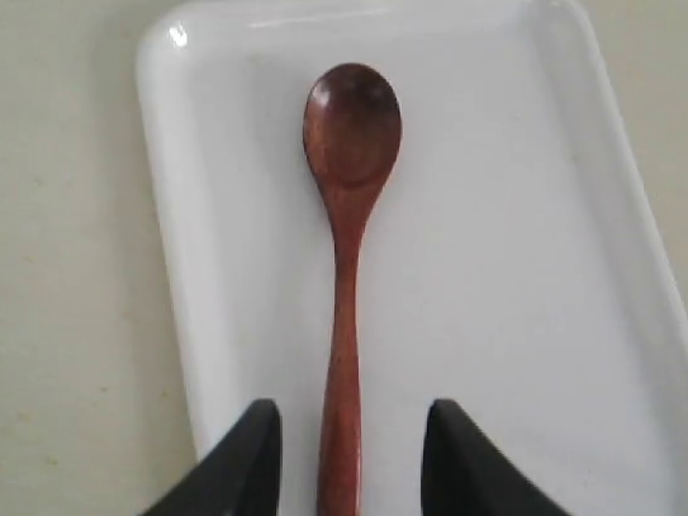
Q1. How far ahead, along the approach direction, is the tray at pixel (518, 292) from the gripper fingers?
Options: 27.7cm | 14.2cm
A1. 14.2cm

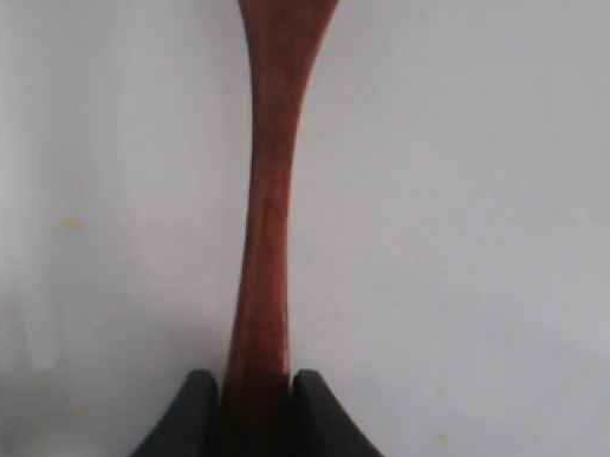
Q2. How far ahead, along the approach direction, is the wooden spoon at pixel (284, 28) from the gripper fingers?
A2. 1.9cm

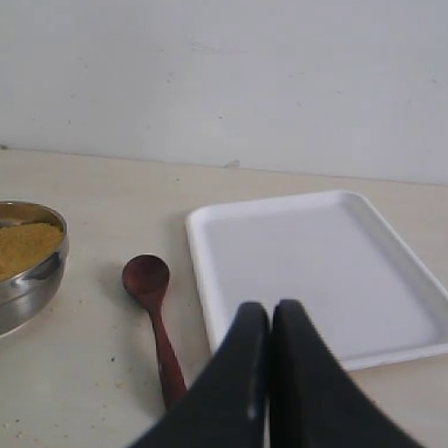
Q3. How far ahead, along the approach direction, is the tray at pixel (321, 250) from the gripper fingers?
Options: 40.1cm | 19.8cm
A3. 40.1cm

